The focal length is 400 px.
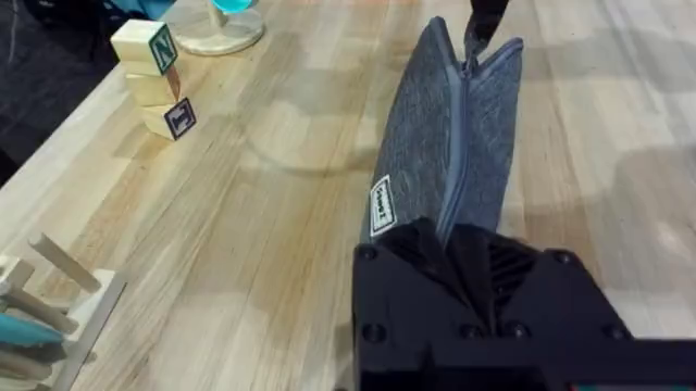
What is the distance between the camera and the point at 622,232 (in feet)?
0.942

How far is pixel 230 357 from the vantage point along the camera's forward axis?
0.765ft

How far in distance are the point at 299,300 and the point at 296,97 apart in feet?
0.692

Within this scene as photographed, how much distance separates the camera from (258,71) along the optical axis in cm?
41.3

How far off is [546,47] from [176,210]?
1.370ft

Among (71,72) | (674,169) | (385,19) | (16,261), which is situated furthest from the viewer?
(71,72)

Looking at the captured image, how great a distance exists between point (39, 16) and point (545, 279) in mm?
2835

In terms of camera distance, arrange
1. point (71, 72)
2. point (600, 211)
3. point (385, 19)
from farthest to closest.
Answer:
point (71, 72) → point (385, 19) → point (600, 211)

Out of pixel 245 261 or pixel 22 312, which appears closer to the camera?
pixel 22 312

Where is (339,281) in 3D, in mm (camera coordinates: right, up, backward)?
(-3, -55, -264)

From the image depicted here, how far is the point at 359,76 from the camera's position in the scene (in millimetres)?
407

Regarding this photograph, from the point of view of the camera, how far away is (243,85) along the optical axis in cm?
39.8

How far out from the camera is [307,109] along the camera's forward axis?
375mm

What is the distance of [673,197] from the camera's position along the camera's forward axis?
30.7 cm

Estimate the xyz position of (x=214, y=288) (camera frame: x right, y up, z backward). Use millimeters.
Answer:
(-86, -59, -261)

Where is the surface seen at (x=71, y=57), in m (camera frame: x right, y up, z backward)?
(-1.328, 0.692, -1.920)

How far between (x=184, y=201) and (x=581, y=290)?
0.273 metres

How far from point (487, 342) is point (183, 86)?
0.392m

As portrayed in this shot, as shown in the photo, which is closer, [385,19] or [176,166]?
[176,166]

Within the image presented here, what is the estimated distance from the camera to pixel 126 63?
303 millimetres

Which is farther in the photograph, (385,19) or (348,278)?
(385,19)

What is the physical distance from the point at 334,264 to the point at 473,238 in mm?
144

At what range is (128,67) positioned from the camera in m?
0.306
